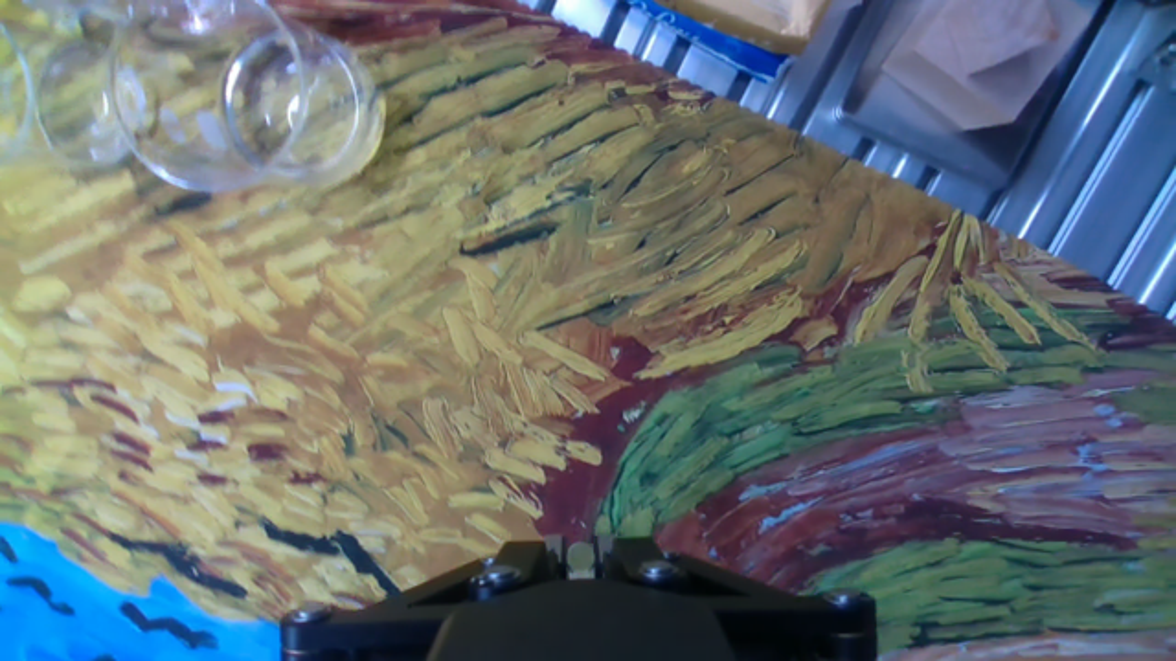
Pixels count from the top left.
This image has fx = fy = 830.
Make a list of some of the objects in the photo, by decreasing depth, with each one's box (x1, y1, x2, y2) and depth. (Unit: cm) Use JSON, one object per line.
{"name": "clear glass cup", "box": [0, 22, 129, 169], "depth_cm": 49.7}
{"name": "clear glass cup", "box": [110, 0, 384, 193], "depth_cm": 48.2}
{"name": "brown paper", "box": [882, 0, 1090, 130], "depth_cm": 37.2}

